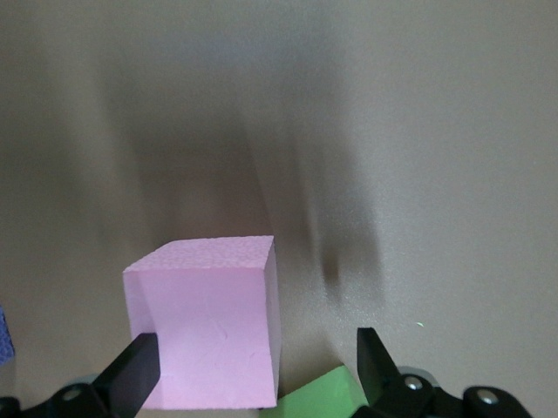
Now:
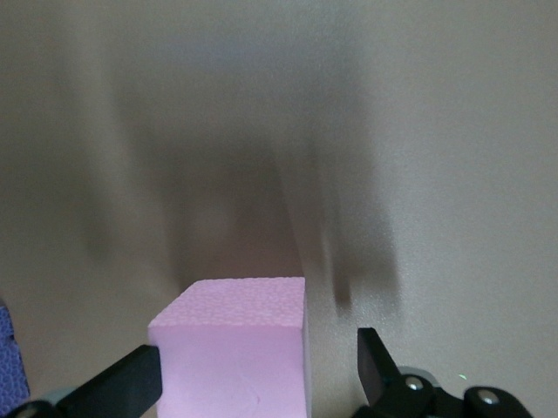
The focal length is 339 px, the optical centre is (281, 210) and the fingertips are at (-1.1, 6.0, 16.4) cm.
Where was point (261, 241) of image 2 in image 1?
[234, 208]
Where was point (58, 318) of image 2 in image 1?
[41, 281]
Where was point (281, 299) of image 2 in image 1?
[248, 250]
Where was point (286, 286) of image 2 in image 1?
[255, 242]
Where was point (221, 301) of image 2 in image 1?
[193, 253]
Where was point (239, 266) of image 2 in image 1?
[213, 230]
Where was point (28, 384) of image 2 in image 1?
[12, 343]
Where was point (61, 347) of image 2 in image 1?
[45, 308]
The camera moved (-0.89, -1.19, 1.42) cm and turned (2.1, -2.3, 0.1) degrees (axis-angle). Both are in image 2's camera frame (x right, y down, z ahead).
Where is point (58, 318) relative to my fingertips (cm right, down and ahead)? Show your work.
In image 1: (41, 281)
Lens distortion: small
Corrected for the turn = (41, 281) rotated by (-2.1, 2.3, -0.1) degrees = (59, 292)
Shift in y = 292 - 318 = -26 px
Pixels from centre = 292 - 210 = 82 px
Depth = (focal length · move down - pixels from centre · move ahead) / shift = (339 · (-1.19) - 82 · 1.42) / (-26) = (-403.41 - 116.44) / (-26) = -519.85 / (-26) = 20.0 cm
Right of the camera ≈ -13.3 cm
Down from the camera ≈ 6.5 cm
Offset = (right, down, depth) - fingertips = (-13.3, 6.5, 20.0) - (-1.1, 6.0, 16.4) = (-12.2, 0.5, 3.6) cm
Between the fingers? no
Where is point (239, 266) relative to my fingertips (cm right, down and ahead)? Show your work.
In image 1: (213, 230)
Lens distortion: small
Corrected for the turn = (213, 230) rotated by (-2.1, 2.3, -0.1) degrees = (227, 242)
Shift in y = 242 - 266 = -24 px
Pixels from centre = 242 - 210 = 32 px
Depth = (focal length · move down - pixels from centre · move ahead) / shift = (339 · (-1.19) - 32 · 1.42) / (-24) = (-403.41 - 45.44) / (-24) = -448.85 / (-24) = 18.7 cm
Right of the camera = (x - centre x) · depth / focal length = (239 - 281) · 18.7 / 339 = -2.3 cm
Down from the camera = (y - centre y) · depth / focal length = (266 - 210) · 18.7 / 339 = 3.1 cm
Offset = (right, down, depth) - fingertips = (-2.3, 3.1, 18.7) - (-1.1, 6.0, 16.4) = (-1.2, -2.9, 2.3) cm
Between the fingers? no
